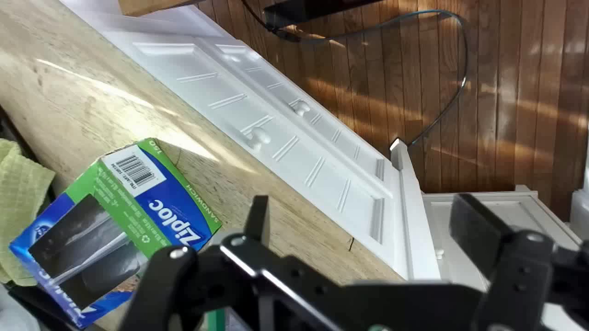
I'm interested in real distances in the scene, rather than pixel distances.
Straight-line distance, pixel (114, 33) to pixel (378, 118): 40 inches.
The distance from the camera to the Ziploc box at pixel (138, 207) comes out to 12 inches.
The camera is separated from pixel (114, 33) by 15 inches.
